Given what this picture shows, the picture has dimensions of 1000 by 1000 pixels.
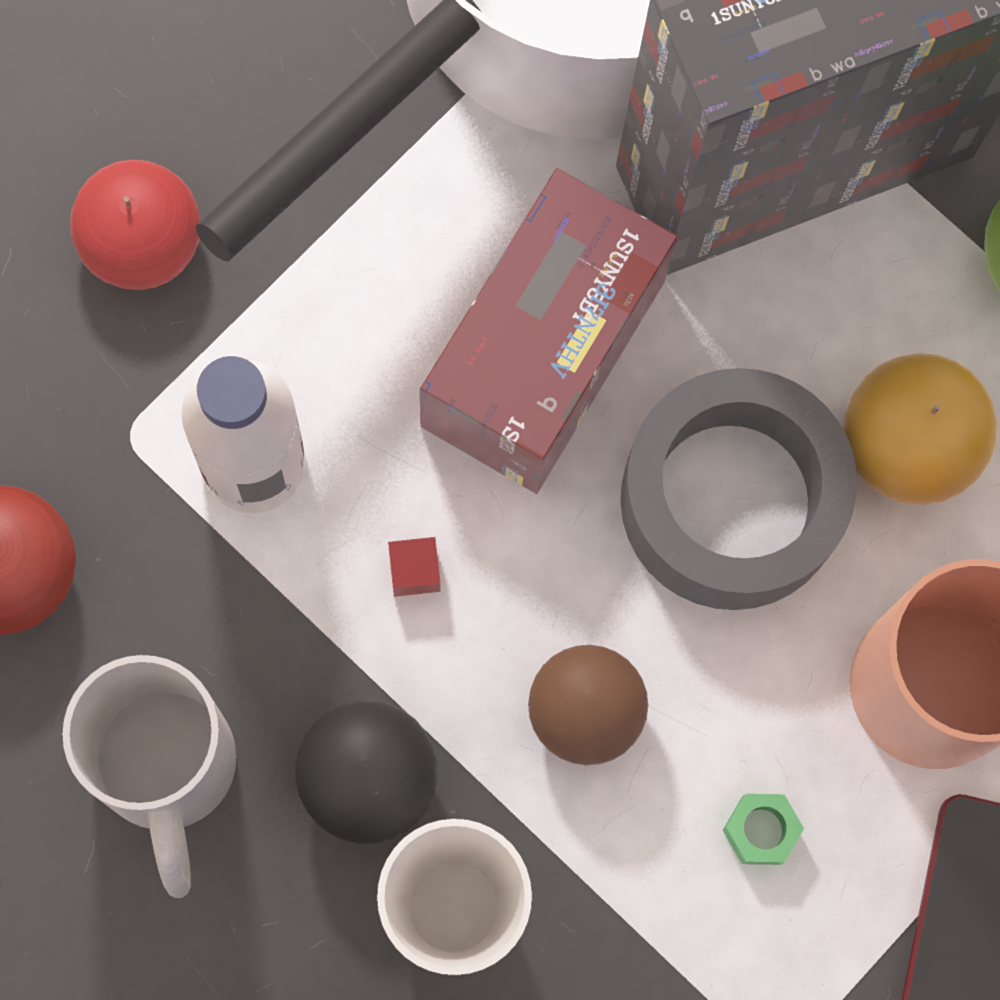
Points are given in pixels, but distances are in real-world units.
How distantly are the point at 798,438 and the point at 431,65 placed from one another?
25.1 cm

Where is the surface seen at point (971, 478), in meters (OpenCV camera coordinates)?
(0.225, -0.010, 1.221)

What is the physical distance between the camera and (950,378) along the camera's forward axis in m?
1.21

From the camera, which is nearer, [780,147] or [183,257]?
[780,147]

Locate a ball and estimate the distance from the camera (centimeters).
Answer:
(588,704), 118.2 centimeters

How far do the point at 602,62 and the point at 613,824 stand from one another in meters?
0.36

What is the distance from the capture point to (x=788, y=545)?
1.21m

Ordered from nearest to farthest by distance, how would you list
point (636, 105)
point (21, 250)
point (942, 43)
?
point (942, 43) < point (636, 105) < point (21, 250)

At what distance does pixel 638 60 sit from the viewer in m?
1.16

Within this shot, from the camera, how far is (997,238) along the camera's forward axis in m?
1.24

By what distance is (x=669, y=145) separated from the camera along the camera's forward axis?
45.66 inches

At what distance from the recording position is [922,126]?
3.964 ft

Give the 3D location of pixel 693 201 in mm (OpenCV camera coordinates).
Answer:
(89, -137, 1176)

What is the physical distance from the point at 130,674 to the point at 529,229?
279 mm

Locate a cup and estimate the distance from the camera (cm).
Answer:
(454, 896), 121.5 cm

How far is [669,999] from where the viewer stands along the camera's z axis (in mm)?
1211

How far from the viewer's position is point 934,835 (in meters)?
1.23

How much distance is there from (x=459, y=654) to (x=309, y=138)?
262mm

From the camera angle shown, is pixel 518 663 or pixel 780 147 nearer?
pixel 780 147
